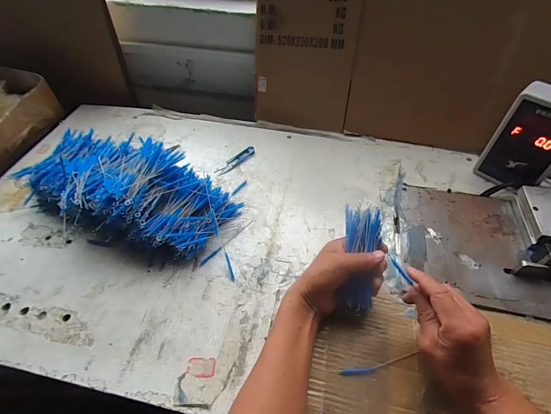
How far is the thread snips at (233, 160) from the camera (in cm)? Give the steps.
Opposite edges: (217, 173), (254, 148)
True size ≈ 9.7 cm
Apparent size = √((254 - 217)² + (173 - 148)²) = 45 px
Focal length ≈ 310 px
Depth = focal length · true size / apparent size = 310 · 9.7 / 45 = 66.8 cm
